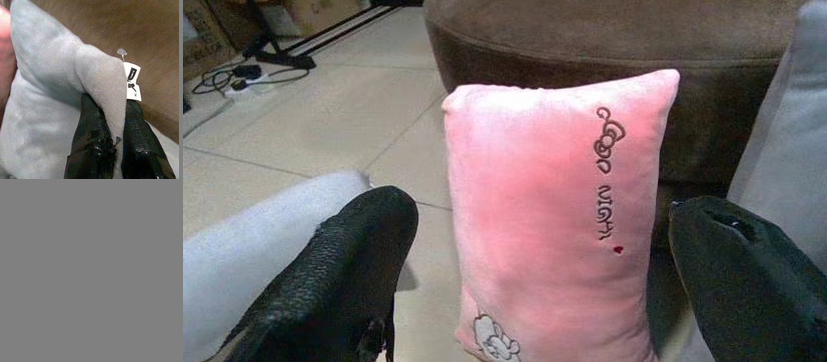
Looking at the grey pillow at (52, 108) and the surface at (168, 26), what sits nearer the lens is the grey pillow at (52, 108).
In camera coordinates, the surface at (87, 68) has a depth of 3.1 inches.
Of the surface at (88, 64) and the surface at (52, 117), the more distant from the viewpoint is the surface at (52, 117).
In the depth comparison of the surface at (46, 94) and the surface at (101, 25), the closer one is the surface at (46, 94).
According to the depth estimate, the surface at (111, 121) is 2.5 inches from the camera.
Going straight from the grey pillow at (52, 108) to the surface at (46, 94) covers 0.6 inches.
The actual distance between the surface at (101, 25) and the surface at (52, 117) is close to 4.9 inches.
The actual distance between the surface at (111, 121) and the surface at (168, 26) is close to 7.4 inches.
